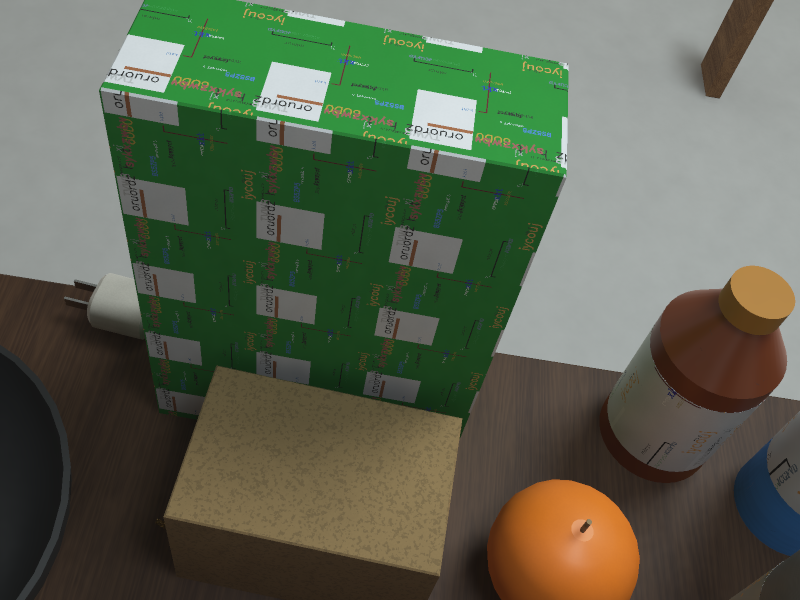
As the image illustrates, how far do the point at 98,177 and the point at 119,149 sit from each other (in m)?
1.27

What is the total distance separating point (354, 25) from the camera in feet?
1.08

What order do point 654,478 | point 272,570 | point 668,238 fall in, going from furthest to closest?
point 668,238, point 654,478, point 272,570

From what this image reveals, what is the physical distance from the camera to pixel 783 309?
39.4 cm

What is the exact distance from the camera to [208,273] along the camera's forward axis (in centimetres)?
36.7

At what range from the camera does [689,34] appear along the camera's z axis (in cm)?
196.7

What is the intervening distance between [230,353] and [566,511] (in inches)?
6.78

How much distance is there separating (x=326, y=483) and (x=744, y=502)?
0.24m

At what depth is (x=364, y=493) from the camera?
0.38m

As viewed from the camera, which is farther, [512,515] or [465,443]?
[465,443]

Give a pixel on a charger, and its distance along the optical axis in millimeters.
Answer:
(112, 305), 483 millimeters

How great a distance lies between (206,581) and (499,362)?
0.21 metres

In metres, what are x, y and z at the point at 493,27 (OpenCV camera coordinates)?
(0.200, -0.584, 1.888)

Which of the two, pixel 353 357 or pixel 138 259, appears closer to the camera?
pixel 138 259

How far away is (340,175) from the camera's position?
31.1cm

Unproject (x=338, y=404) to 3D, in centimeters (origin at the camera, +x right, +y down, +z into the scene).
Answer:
(-2.8, 4.8, 40.5)

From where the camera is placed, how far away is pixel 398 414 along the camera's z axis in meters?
0.41

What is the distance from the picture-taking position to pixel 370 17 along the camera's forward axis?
6.078 ft
